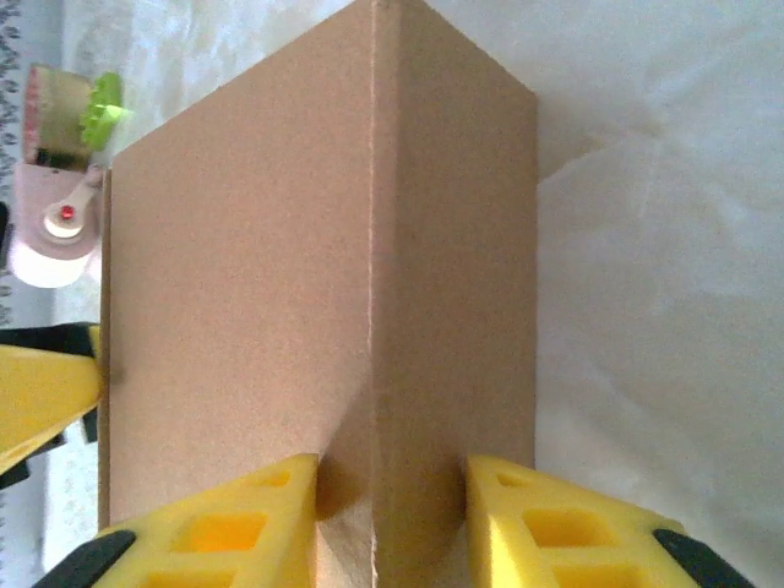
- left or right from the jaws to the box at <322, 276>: Left
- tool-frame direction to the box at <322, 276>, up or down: Up
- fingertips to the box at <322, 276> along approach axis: 1.4 centimetres
